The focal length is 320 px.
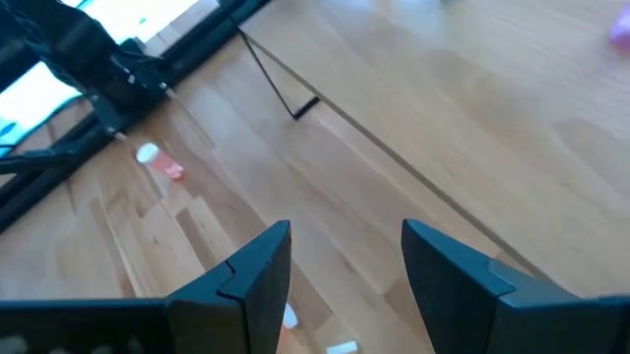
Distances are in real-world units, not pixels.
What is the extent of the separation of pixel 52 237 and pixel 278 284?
21.42 inches

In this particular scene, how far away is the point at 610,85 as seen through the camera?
17.4cm

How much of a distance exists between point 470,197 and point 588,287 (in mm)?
62

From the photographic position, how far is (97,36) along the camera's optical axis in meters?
0.447

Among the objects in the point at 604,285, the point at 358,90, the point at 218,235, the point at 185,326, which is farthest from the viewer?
the point at 218,235

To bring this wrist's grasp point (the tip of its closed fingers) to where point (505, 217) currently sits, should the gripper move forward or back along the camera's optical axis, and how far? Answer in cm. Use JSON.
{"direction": "forward", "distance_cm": 5.2}

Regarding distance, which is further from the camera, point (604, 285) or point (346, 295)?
point (346, 295)

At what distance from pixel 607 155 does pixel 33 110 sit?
86.6cm

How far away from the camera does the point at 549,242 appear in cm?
15.1

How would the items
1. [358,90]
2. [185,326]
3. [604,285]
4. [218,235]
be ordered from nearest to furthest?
1. [185,326]
2. [604,285]
3. [358,90]
4. [218,235]

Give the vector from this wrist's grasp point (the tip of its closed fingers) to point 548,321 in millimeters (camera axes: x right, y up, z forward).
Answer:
(23, -3, -62)

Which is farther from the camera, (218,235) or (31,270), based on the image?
(31,270)

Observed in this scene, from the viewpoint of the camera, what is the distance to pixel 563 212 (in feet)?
0.506

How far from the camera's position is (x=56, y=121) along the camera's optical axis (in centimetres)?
58.9

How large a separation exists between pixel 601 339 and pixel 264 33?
0.986 feet

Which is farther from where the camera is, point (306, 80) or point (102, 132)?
point (102, 132)

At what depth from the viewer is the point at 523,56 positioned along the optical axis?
19.8 centimetres

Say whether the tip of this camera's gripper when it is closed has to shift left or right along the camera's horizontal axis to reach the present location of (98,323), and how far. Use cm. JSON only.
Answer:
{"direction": "left", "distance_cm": 3.5}

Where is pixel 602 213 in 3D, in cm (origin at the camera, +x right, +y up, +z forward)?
(13.3, -1.7, 14.9)

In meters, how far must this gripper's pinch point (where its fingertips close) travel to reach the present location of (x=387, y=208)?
0.235

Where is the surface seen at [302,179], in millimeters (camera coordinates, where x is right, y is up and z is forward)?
(-23, -3, 382)

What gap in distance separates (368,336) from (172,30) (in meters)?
0.629

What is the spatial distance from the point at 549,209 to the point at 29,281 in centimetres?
60.5

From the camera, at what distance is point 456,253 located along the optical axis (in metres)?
0.078

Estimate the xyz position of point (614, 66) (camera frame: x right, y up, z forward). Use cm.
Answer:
(16.5, 6.3, 17.8)

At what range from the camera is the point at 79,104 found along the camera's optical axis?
592 mm

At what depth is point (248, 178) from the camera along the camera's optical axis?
15.98 inches
